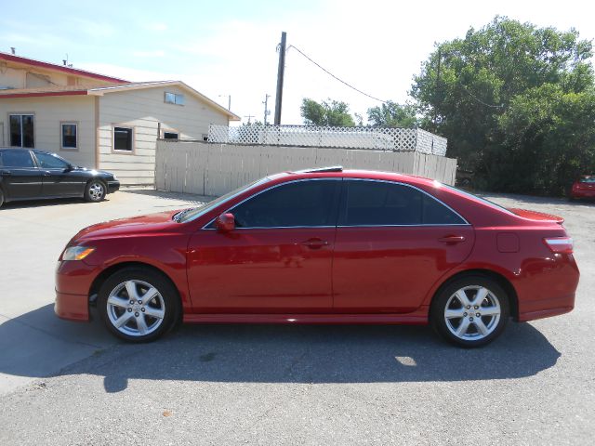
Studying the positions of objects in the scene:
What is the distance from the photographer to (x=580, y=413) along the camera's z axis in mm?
3227

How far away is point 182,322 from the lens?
14.5ft

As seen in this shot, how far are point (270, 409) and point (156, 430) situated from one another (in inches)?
28.9

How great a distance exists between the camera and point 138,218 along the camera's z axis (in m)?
4.78

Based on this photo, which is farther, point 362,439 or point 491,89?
point 491,89

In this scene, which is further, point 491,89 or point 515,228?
point 491,89

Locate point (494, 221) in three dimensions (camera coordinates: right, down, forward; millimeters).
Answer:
(1723, -12, 4211)

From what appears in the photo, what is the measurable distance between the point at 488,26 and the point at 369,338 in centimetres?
3767

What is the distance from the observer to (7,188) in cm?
1125

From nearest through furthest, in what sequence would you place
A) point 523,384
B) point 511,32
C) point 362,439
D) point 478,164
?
point 362,439
point 523,384
point 478,164
point 511,32

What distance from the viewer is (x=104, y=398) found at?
3.33 meters

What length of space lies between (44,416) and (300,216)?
2.38 metres

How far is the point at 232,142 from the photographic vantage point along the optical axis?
16328 millimetres

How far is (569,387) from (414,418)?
1349mm

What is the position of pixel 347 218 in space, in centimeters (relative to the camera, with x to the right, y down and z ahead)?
(43, -4, 418)

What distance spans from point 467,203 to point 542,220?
0.78m

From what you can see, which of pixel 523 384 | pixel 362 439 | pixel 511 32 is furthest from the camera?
pixel 511 32

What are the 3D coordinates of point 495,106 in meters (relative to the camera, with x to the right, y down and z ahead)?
(12.16, -7.15, 29.45)

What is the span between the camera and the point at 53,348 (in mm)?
4125

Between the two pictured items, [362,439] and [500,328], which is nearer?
[362,439]

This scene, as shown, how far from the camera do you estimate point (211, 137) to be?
56.0 ft

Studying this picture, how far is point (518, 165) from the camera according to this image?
89.4 feet

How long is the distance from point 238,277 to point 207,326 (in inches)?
35.2
